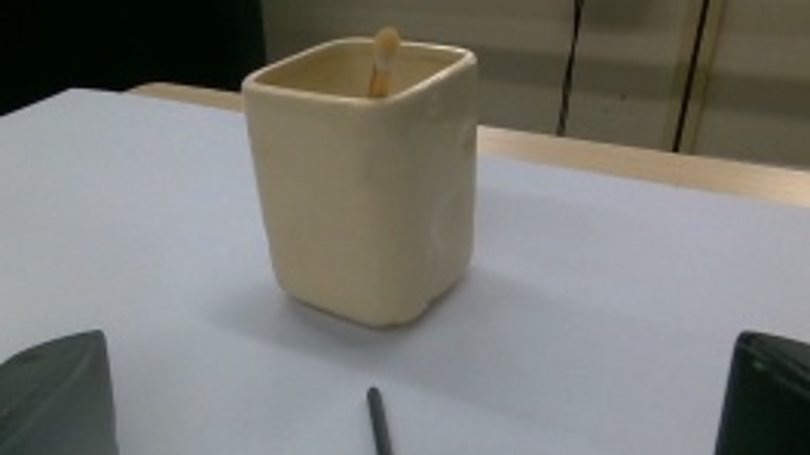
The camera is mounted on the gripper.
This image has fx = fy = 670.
distance from the cream square cup at pixel (365, 160) to the makeup brush at pixel (386, 38) is roughly 4.7cm
The width of the cream square cup is 9.8cm.
